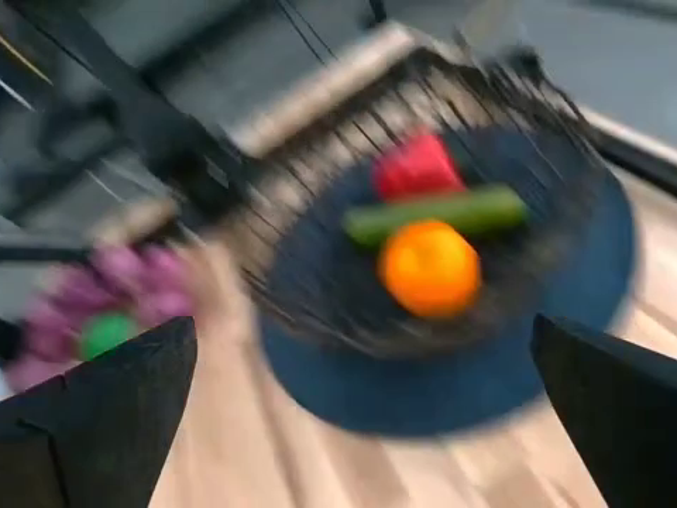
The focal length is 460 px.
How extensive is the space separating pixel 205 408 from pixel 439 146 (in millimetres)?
350

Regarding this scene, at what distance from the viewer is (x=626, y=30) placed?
1.844 m

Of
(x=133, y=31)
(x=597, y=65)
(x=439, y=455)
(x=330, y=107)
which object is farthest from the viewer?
(x=597, y=65)

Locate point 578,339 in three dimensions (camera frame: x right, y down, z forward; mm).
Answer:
(47, 17, 91)

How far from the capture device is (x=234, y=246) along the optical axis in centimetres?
59.5

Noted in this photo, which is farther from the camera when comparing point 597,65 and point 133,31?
point 597,65

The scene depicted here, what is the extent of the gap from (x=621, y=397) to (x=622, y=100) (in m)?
1.919

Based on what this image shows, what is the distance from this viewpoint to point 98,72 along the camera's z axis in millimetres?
547

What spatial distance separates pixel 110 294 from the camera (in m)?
0.556

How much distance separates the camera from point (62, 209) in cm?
88.0

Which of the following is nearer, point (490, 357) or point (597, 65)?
point (490, 357)

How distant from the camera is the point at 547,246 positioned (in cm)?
29.1

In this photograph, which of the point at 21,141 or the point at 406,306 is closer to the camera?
the point at 406,306

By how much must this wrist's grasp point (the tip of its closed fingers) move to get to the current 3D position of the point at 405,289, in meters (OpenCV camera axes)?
(0.047, 0.011, 0.266)

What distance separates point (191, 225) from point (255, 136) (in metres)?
0.200

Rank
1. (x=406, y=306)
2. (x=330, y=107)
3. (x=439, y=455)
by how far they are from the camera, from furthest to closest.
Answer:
(x=330, y=107)
(x=406, y=306)
(x=439, y=455)

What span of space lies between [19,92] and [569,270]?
3.594 m

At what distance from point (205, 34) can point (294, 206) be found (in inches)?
19.86

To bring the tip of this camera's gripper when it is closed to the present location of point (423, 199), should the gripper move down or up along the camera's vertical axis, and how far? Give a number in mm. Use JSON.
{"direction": "up", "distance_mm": 71}

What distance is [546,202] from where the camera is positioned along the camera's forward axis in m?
0.422

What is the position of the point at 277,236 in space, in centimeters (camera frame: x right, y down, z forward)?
(-7.5, -2.1, 55.2)

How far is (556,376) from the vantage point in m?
0.098

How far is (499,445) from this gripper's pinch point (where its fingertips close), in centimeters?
27.4

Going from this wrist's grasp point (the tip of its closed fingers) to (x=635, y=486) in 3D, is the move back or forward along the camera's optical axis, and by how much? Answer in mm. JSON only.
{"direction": "back", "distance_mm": 32}

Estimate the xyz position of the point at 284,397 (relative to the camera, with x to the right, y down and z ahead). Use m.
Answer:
(-0.051, 0.135, 0.428)

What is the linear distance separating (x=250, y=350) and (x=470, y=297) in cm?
23.5

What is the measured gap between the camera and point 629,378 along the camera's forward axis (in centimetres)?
7.8
